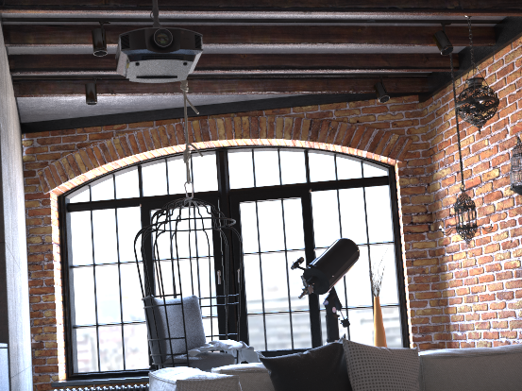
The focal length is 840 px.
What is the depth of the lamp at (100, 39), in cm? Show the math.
Endpoints: (99, 22), (101, 57)
True size ≈ 20.5 cm
Apparent size = √((101 − 99)² + (57 − 22)²) = 35 px
Distance from the camera = focal length × true size / apparent size = 840 × 20.5 / 35 = 492.0 cm
